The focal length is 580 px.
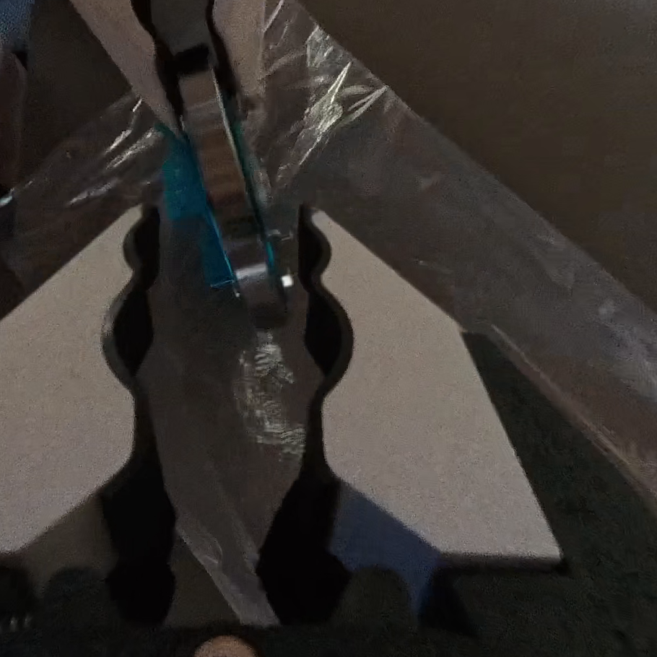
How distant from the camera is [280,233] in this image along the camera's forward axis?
0.769 ft

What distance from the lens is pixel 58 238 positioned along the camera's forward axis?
9.30 inches

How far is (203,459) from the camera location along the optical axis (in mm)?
212

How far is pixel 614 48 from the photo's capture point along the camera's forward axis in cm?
25.1

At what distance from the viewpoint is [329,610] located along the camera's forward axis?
199 mm

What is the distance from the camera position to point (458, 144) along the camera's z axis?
0.794ft
